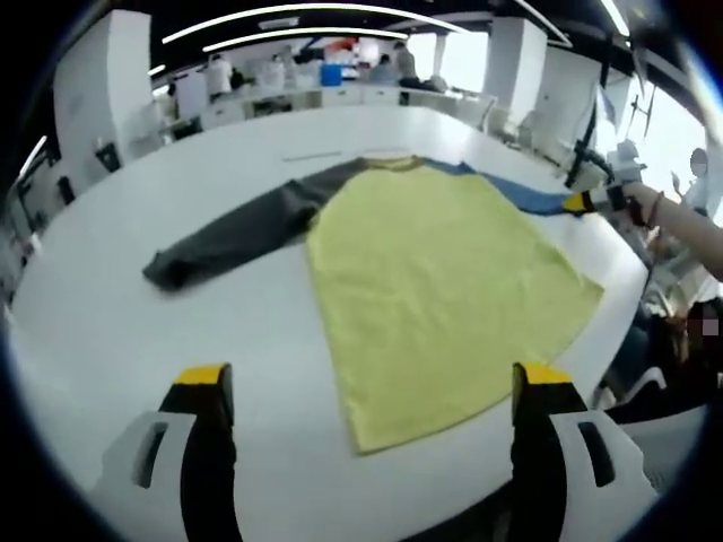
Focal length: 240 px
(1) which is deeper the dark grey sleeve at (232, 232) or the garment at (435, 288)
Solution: dark grey sleeve
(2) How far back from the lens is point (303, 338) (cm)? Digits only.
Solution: 18.7
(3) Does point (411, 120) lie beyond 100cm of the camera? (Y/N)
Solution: N.
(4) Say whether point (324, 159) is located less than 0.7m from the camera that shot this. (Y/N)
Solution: Y.
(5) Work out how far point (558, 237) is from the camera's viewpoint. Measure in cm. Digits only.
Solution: 31.5
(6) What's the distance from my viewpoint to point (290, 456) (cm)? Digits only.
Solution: 11.9
